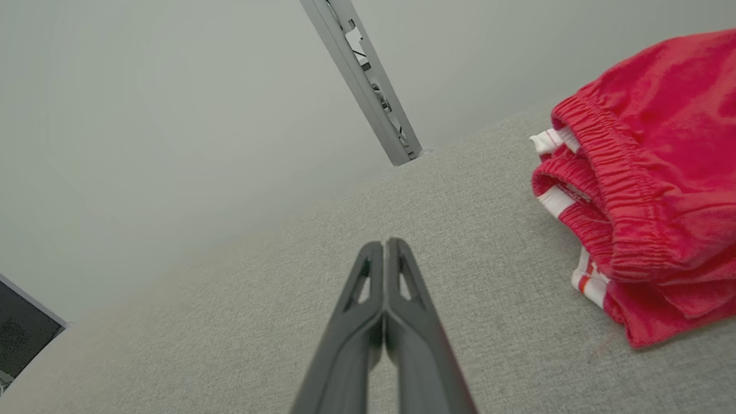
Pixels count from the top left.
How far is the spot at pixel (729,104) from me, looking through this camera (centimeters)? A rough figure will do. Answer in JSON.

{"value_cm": 16}

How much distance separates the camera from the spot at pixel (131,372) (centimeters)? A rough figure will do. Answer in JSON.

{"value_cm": 37}

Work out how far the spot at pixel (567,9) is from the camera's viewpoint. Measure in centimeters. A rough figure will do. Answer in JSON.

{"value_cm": 61}

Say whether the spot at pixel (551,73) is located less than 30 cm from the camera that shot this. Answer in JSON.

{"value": false}

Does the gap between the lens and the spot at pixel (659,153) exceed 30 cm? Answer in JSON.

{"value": false}

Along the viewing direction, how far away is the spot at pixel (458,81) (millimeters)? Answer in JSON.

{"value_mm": 685}

